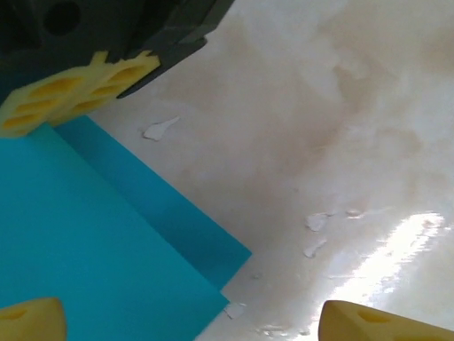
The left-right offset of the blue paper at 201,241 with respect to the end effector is 0.4 cm right.
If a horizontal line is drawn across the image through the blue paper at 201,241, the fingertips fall below it.
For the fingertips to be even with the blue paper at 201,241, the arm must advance 4.7 cm.
